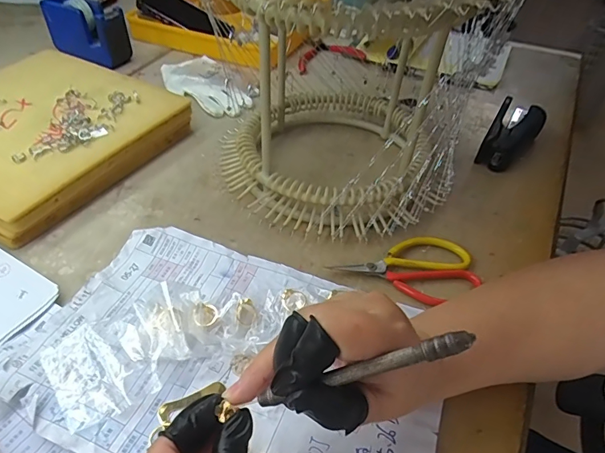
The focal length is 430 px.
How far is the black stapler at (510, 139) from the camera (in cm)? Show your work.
Endpoints: (531, 105), (496, 172)
Physical size ≈ 8.9 cm
Apparent size = √((531 - 496)² + (172 - 105)²) = 76 px
Depth = focal length · physical size / apparent size = 430 · 8.9 / 76 = 50.4 cm
